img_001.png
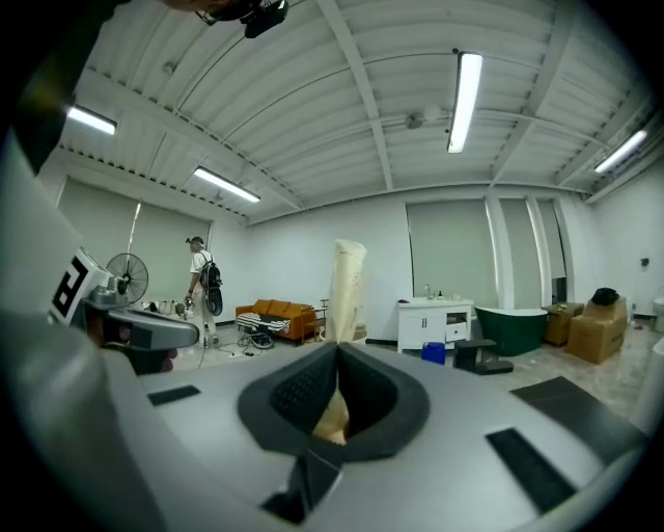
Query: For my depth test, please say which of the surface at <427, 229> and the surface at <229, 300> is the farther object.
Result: The surface at <229, 300>.
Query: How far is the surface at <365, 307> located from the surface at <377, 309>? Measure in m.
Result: 0.25 metres.
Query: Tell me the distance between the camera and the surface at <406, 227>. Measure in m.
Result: 2.69 metres.
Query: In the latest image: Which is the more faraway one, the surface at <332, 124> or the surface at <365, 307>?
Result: The surface at <365, 307>.
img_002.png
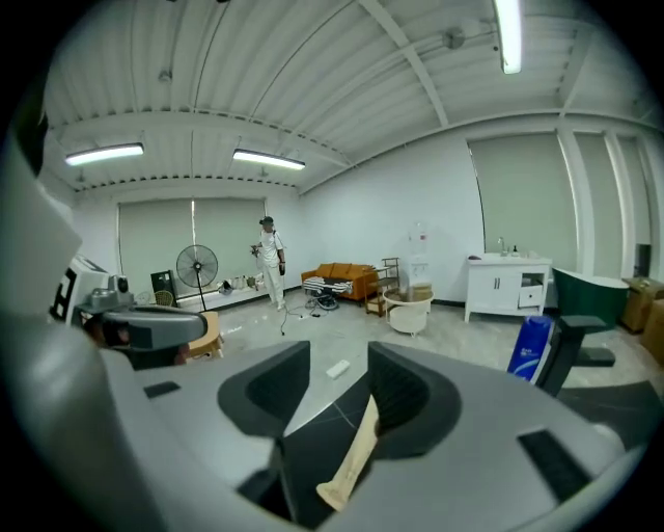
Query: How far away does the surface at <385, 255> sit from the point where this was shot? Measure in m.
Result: 2.98 metres.
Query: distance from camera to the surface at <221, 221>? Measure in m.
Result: 3.25 metres.
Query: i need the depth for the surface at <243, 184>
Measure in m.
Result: 3.38 metres.
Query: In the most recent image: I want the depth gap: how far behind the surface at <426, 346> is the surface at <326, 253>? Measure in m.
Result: 2.74 metres.
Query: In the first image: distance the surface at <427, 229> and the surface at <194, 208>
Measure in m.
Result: 5.10 metres.
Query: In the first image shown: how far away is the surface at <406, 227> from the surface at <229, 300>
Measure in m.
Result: 4.51 metres.
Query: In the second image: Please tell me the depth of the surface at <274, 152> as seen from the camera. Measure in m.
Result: 2.31 metres.
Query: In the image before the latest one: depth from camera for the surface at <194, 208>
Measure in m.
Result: 2.86 metres.
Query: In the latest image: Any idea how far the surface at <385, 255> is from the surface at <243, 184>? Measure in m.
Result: 3.81 metres.
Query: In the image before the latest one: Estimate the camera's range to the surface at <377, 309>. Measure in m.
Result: 2.71 metres.
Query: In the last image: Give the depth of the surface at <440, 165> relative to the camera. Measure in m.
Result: 2.01 metres.
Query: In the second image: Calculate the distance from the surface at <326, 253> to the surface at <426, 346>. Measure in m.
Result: 3.23 metres.
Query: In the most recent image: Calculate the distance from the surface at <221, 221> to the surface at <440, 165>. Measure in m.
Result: 4.67 metres.
